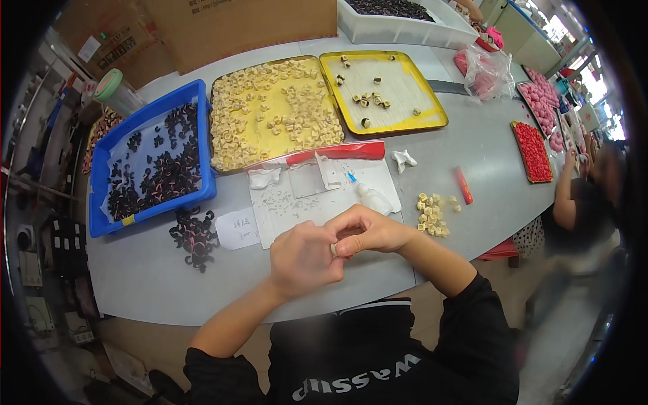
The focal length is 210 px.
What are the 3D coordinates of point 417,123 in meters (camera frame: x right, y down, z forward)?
(0.204, -0.153, 0.364)

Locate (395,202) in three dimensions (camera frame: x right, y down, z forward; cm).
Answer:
(13.4, 0.5, 33.5)

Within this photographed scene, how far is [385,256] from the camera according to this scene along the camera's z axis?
1.070 feet

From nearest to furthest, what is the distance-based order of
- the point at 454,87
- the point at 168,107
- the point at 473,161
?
the point at 168,107 → the point at 473,161 → the point at 454,87

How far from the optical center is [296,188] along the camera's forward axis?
0.333 m

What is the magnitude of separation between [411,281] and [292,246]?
241 mm

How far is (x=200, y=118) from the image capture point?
0.291 metres

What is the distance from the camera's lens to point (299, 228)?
20.2 centimetres

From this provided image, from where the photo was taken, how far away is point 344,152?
33.1cm

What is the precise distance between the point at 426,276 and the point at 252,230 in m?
0.295

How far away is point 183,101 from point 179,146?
3.83 inches

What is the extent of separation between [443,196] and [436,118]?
0.567 ft

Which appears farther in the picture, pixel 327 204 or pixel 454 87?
pixel 454 87

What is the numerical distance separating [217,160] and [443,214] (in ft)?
1.363

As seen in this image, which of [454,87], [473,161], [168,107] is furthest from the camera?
[454,87]

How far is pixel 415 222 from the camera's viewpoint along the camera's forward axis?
333 millimetres

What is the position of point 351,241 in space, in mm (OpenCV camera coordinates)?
(36, 43, 209)

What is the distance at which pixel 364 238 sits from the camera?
0.704 feet

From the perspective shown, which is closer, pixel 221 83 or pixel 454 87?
pixel 221 83

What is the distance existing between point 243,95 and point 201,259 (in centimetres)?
32.5

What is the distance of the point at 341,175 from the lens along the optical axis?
1.116 feet

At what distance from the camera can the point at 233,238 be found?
311 millimetres
